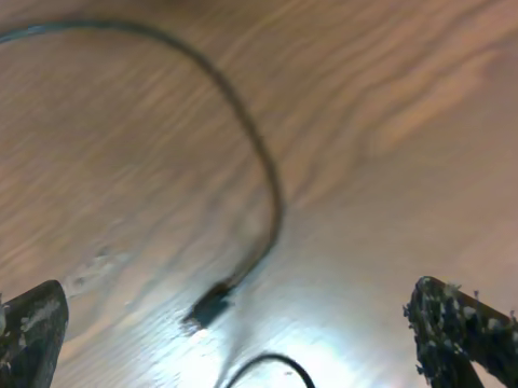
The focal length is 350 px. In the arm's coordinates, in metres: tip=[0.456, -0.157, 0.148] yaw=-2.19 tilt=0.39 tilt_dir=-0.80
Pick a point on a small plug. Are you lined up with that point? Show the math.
Small plug: pixel (212, 303)
Where the gripper would land: (216, 231)
Offset right in the picture ≈ -0.002 m
Offset up in the picture ≈ -0.053 m
Picture right, in the arm's axes = (cos(yaw), sin(yaw)) = (cos(-2.19), sin(-2.19)) = (-0.580, -0.814)
Picture up, in the arm's axes = (-sin(yaw), cos(yaw)) = (0.814, -0.580)
Move = offset right · picture right + offset up · picture up = -0.002 · (-0.580, -0.814) + (-0.053) · (0.814, -0.580) = (-0.042, 0.032) m
New position = tip + move = (0.456, -0.157) + (-0.042, 0.032) = (0.414, -0.125) m
Distance to move = √((-0.042)² + 0.032²) = 0.053 m
Lined up (within 0.02 m)? 0.053 ≥ 0.02, so no
